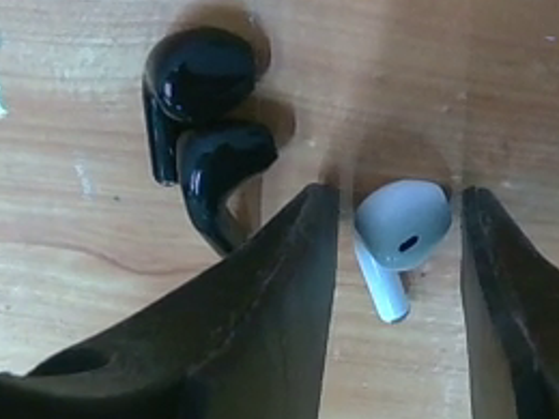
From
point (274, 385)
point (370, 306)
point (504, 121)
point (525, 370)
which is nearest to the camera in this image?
point (525, 370)

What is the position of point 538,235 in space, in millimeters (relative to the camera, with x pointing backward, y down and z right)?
(-150, 5, 47)

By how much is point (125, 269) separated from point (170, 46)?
5.8 centimetres

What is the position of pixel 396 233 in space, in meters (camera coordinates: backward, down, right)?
(-0.148, 0.004, 0.021)

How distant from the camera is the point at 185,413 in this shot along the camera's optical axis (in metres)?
0.065

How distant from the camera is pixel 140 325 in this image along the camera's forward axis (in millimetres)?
93

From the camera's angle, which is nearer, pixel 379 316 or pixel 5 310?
pixel 379 316

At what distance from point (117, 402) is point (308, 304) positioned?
0.230 feet

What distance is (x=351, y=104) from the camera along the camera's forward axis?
0.461 feet

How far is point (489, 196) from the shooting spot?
0.452ft

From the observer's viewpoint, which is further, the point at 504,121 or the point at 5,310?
the point at 5,310

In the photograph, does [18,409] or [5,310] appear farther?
[5,310]

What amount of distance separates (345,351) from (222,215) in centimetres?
4.7

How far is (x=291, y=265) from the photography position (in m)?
0.109

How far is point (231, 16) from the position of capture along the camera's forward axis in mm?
135

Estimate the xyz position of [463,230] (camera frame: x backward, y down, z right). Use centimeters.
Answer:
(-14.7, 0.4, 3.2)

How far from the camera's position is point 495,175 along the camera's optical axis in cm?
14.4

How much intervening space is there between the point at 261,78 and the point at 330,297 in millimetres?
39

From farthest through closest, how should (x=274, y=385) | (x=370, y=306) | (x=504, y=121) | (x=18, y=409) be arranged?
(x=370, y=306) > (x=504, y=121) > (x=274, y=385) > (x=18, y=409)

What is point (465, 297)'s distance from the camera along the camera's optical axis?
0.149 m

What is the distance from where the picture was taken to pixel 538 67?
12.9 cm

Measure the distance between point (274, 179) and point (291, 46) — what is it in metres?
0.027
